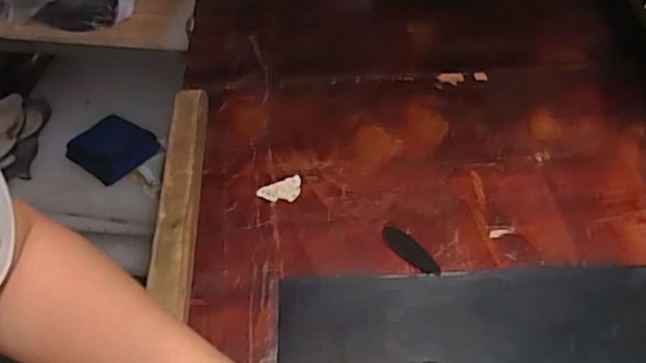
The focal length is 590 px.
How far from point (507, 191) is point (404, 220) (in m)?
0.112

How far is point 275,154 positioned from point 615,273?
0.333 m

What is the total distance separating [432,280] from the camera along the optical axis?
0.511 metres

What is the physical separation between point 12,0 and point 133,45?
219mm

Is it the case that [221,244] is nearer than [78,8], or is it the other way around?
[221,244]

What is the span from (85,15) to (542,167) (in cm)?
80.1

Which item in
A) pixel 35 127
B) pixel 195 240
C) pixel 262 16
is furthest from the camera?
pixel 35 127

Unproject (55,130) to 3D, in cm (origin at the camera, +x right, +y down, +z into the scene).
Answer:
(-65.5, -12.6, 145.1)

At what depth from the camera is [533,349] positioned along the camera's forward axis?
46.7 cm

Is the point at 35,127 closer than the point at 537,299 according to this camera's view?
No

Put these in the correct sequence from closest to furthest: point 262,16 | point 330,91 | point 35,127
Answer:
point 330,91
point 262,16
point 35,127

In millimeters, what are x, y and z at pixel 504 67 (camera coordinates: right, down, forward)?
(212, -132, 690)

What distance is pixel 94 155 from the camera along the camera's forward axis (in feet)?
4.404

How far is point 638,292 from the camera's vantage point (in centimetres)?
49.7

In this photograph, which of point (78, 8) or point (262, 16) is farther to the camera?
point (78, 8)

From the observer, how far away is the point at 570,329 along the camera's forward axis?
1.559 ft

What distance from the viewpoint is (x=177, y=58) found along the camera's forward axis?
1.007 m

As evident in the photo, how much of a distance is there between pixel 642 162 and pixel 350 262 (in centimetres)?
32.3

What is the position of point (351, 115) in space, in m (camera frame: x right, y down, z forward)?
(0.031, -0.072, 0.646)

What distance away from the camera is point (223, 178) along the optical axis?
595 mm

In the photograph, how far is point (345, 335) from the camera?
0.483 m

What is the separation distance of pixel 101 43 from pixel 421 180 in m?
0.692

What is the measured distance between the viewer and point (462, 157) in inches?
23.77
